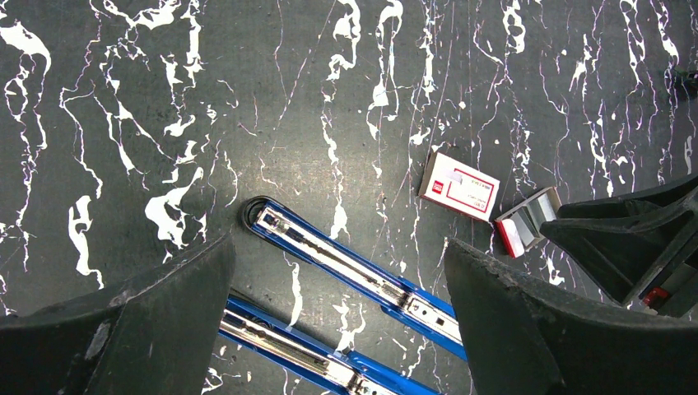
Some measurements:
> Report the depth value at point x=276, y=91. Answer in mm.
I'd say 270 millimetres.
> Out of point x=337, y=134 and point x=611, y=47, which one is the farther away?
I think point x=611, y=47.
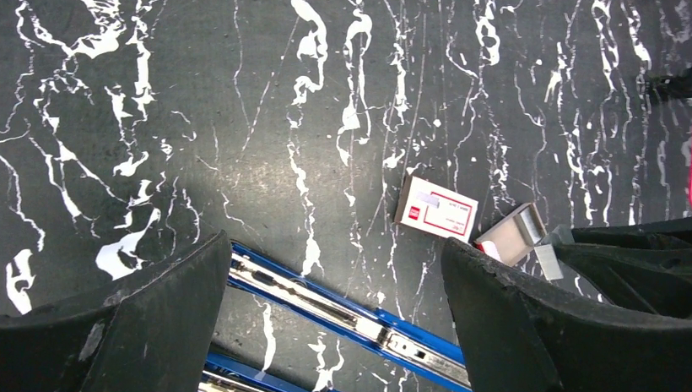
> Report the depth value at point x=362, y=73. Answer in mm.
I'd say 289 millimetres.
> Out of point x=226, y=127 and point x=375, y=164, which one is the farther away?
I think point x=375, y=164.
